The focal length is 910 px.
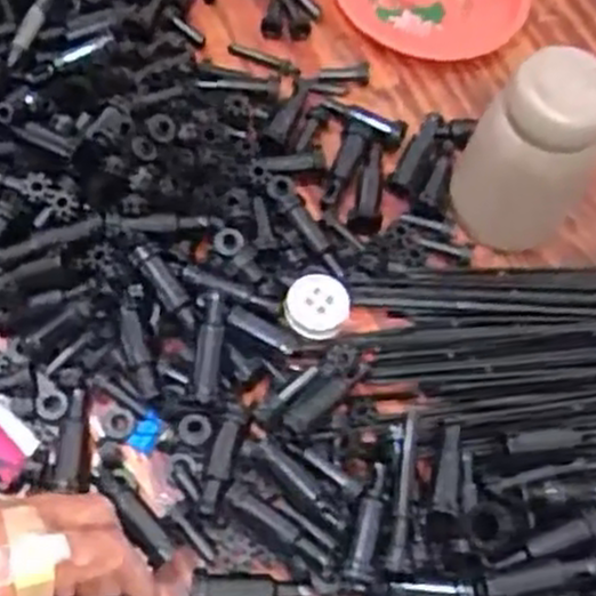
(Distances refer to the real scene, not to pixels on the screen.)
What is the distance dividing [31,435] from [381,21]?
0.444 meters

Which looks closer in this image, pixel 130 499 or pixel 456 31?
pixel 130 499

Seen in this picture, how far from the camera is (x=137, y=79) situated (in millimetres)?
638

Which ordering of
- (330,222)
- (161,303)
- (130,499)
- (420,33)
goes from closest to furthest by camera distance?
(130,499) < (161,303) < (330,222) < (420,33)

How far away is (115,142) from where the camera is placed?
0.589m

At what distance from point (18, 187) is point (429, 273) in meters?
0.279

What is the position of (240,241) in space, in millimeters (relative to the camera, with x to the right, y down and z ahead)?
(-38, -37, 596)

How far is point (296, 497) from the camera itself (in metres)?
0.526

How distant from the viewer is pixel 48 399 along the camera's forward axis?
55.1 cm

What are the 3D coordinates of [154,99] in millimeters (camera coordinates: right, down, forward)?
(-101, -139, 631)

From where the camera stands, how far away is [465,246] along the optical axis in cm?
63.2

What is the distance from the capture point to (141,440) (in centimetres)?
54.7

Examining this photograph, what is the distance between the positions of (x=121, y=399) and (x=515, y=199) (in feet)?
0.929

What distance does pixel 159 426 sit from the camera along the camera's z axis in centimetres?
54.3

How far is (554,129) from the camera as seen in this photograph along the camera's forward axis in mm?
536

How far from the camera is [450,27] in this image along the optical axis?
760 millimetres

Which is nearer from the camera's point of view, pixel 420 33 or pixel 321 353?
pixel 321 353

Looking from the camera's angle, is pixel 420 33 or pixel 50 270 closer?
pixel 50 270

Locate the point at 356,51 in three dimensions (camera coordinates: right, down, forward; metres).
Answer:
(0.047, -0.198, 0.721)

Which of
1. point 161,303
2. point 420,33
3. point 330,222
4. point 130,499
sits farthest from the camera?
point 420,33

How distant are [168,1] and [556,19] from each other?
0.327 meters

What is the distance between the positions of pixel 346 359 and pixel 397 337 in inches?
1.66

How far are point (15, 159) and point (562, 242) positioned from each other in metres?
0.387
